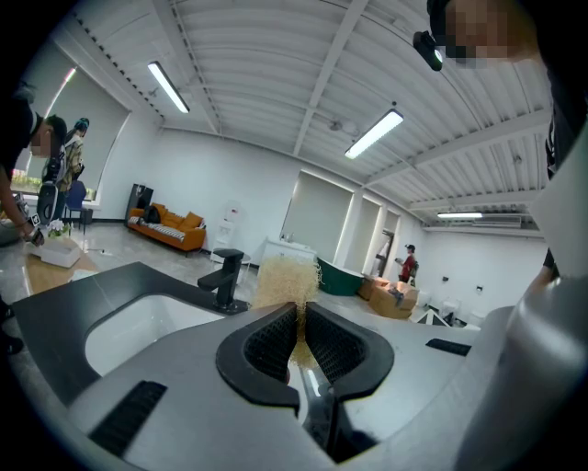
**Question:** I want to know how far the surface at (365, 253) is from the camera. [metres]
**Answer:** 3.70 m

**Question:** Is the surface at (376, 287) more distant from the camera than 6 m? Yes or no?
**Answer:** No

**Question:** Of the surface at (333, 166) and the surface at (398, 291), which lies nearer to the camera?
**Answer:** The surface at (398, 291)

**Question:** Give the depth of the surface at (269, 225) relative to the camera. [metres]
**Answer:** 3.07 m

